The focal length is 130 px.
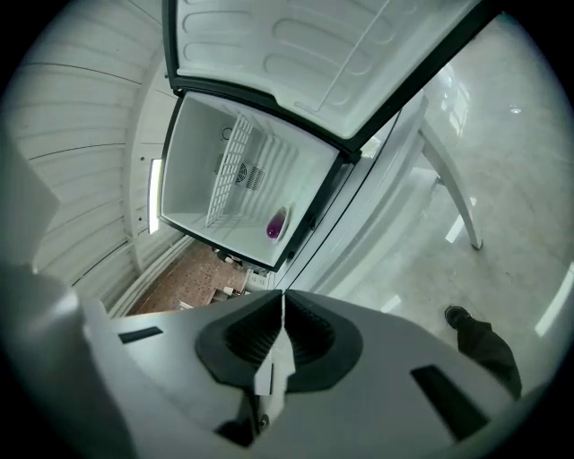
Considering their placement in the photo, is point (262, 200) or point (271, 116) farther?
point (262, 200)

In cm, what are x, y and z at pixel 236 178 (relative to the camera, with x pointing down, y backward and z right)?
(-18.8, -49.9, -19.7)

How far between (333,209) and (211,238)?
14.44 inches

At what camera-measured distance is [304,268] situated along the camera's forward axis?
350 mm

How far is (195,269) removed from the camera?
2862mm

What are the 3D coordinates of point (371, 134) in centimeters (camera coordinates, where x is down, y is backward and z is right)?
(-15.3, -17.8, 14.2)

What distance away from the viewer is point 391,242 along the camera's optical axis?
0.563ft

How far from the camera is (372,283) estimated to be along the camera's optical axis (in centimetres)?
17.8

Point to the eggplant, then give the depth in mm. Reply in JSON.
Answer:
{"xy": [276, 224], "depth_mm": 422}

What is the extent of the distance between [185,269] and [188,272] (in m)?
0.141

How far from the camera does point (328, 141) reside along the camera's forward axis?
0.257 metres

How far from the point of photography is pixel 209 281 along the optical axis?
2788 millimetres

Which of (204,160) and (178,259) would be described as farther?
(178,259)

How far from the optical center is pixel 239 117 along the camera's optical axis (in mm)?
278

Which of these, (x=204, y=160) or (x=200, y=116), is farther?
(x=204, y=160)

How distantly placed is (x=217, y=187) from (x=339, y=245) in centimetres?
36.4

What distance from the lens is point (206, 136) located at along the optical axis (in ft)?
1.216

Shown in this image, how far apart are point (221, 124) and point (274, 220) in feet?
1.332
